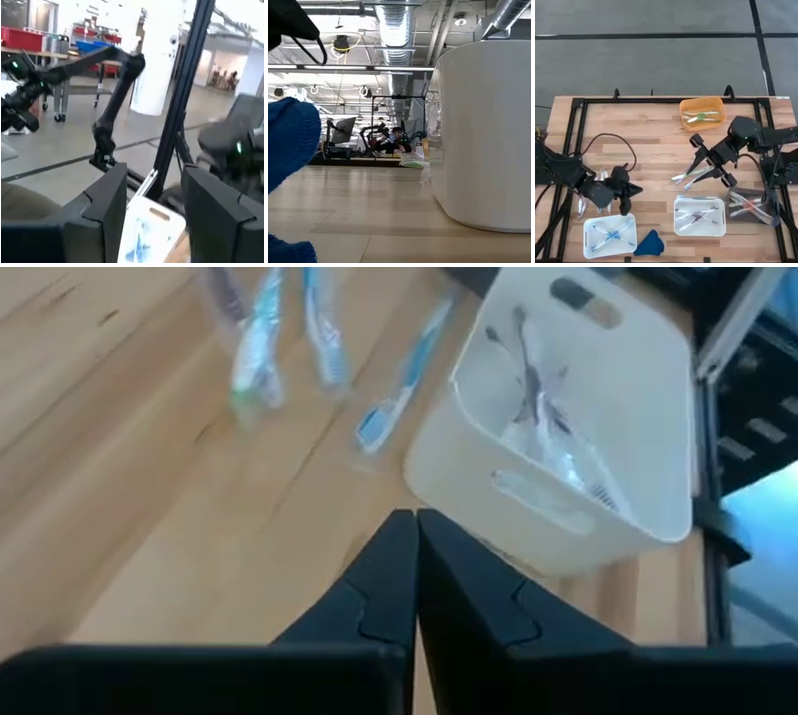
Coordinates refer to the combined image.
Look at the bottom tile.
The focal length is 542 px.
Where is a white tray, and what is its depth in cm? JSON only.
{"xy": [637, 342], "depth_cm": 38.6}
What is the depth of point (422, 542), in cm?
8.9
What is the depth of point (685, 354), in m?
0.358
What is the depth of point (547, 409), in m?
0.332
